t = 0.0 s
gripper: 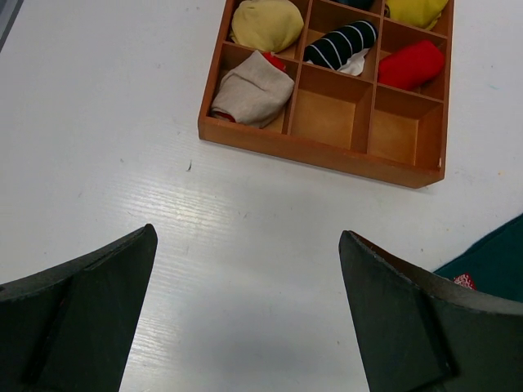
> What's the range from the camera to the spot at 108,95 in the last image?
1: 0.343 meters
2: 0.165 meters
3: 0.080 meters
1: 0.343 meters
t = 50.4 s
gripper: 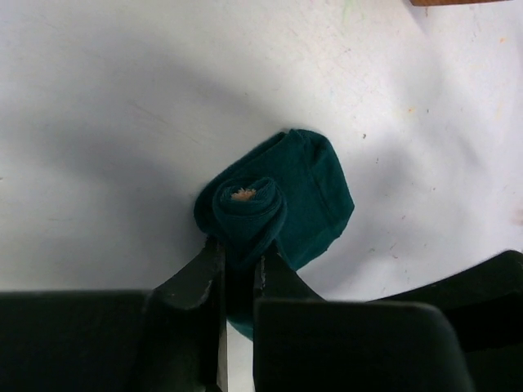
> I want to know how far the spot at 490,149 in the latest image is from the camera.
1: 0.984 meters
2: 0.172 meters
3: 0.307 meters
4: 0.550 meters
3: 0.307 meters
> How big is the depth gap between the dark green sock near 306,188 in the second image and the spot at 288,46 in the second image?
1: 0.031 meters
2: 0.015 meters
1: 0.031 meters
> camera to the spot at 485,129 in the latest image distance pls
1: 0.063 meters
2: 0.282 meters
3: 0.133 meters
2: 0.282 meters
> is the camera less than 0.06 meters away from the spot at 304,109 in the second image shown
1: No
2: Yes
1: No
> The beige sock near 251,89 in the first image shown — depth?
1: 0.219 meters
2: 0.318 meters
2: 0.318 meters
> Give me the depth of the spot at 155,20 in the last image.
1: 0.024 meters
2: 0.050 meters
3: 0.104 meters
3: 0.104 meters
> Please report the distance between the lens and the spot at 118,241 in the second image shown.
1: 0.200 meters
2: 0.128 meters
2: 0.128 meters
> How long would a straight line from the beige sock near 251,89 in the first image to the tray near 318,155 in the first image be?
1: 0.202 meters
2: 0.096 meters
2: 0.096 meters
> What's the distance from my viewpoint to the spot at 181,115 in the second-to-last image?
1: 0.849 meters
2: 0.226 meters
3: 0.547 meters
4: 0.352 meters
4: 0.352 meters
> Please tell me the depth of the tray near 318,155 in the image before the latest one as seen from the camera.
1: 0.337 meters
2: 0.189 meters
1: 0.337 meters
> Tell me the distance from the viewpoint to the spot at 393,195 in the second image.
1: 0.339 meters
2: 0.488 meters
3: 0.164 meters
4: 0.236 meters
4: 0.236 meters
